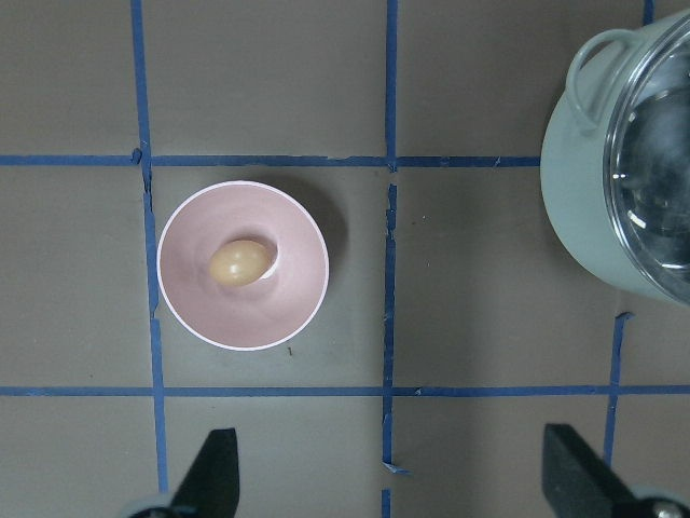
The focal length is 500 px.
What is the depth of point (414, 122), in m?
0.481
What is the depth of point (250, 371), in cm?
52.0
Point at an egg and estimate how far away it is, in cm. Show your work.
Location: (239, 262)
Edge pixels: (210, 263), (271, 263)
Span in the image = 271 - 210 = 61 px
True span ≈ 5.6 cm
Distance = focal length · true span / span in the image = 500 · 5.6 / 61 = 45.9 cm
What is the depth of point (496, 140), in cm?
48.6
